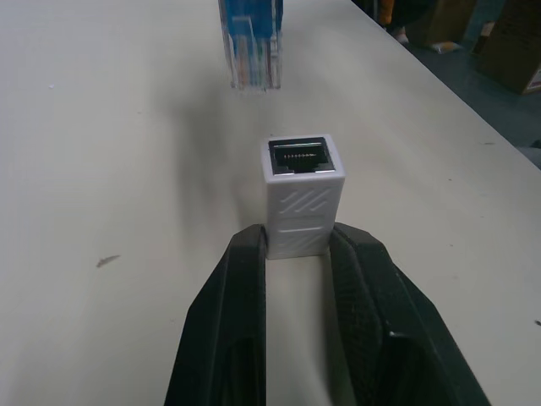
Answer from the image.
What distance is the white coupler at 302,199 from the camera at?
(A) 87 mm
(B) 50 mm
A

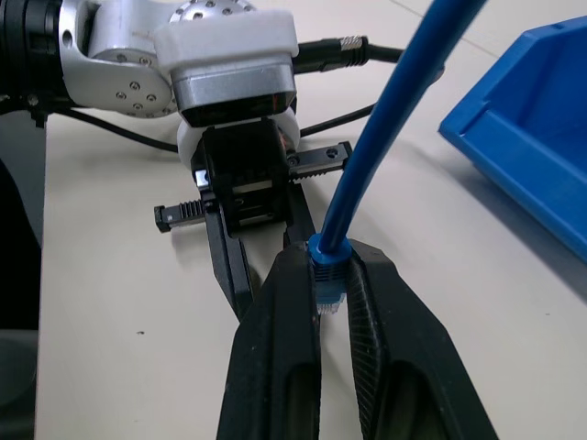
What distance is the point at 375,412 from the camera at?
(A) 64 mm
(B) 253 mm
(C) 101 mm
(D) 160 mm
A

